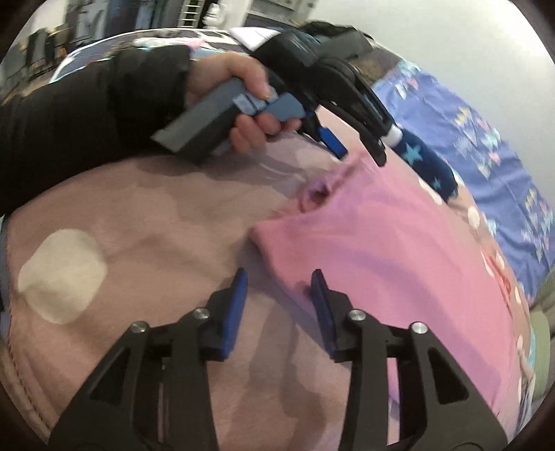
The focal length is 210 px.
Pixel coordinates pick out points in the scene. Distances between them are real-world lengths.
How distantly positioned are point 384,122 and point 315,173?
8.8 centimetres

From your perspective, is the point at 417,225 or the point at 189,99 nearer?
the point at 189,99

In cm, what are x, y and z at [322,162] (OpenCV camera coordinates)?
(5.1, -6.4, 23.0)

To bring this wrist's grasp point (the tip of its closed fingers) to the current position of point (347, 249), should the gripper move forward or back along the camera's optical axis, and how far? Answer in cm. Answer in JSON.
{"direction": "forward", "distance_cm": 2.2}

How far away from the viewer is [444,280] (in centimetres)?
17.2

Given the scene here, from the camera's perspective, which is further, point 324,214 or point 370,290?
point 324,214

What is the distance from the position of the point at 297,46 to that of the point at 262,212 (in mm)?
128

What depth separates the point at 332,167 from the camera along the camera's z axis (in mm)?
228

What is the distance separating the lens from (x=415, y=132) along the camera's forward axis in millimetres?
828

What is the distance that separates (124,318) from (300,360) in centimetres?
10.0

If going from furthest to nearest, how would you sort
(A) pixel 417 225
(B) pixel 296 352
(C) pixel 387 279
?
(A) pixel 417 225
(C) pixel 387 279
(B) pixel 296 352

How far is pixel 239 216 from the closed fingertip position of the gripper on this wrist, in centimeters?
5.2

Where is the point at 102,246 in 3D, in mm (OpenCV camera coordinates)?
(-112, 17, 102)

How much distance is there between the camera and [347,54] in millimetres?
116

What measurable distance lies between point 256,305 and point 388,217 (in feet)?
0.526

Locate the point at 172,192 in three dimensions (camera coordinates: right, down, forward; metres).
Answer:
(-0.078, -0.020, 0.145)

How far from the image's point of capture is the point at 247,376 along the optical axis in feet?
0.287

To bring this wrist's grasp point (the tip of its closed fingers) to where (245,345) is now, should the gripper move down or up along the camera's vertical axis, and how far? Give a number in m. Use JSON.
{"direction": "down", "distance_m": 0.031}

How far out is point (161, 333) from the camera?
0.066m

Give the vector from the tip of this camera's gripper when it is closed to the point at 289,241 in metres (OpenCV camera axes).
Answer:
(0.007, -0.021, 0.011)

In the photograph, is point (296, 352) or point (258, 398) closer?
point (258, 398)

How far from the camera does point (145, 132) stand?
14.8cm

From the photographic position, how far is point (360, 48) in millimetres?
117

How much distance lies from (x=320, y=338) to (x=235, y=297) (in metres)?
0.061

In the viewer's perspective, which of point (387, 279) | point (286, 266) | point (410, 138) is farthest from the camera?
point (410, 138)

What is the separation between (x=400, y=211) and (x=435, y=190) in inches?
10.82

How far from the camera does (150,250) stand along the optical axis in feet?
0.375
